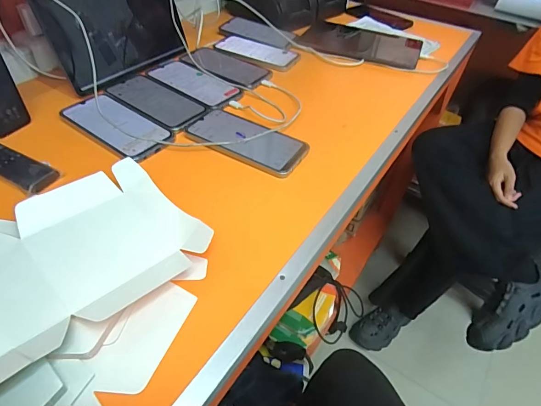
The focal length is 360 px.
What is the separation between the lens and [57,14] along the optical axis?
52.1 centimetres

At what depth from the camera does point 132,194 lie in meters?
0.409

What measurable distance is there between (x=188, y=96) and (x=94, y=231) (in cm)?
29.7

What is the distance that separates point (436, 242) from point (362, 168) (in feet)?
1.819

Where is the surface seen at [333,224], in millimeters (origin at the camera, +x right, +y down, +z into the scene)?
(72, 24, 411)

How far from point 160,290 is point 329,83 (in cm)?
49.4

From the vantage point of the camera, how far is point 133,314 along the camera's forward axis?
12.72 inches

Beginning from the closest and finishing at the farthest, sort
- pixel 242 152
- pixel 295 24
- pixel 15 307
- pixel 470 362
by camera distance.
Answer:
pixel 15 307
pixel 242 152
pixel 295 24
pixel 470 362

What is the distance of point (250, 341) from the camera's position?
314 millimetres

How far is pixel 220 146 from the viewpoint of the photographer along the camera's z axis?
0.492 meters

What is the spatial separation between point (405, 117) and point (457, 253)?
1.584 feet

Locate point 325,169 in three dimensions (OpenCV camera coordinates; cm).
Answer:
(7.4, -4.5, 48.6)

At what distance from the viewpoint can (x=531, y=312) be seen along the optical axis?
2.554 feet

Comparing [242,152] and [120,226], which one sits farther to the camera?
[242,152]

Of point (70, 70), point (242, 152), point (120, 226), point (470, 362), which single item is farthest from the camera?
point (470, 362)

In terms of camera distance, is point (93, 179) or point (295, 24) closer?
point (93, 179)

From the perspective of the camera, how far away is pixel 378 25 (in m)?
0.887

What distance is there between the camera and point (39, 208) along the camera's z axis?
36.9 centimetres

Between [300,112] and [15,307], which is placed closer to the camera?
[15,307]

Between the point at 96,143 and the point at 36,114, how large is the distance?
0.128 metres

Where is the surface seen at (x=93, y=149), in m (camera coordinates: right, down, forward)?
(-0.239, -0.073, 0.484)

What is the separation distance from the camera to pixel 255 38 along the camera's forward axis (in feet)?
2.549

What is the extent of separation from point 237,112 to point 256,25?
0.344 metres
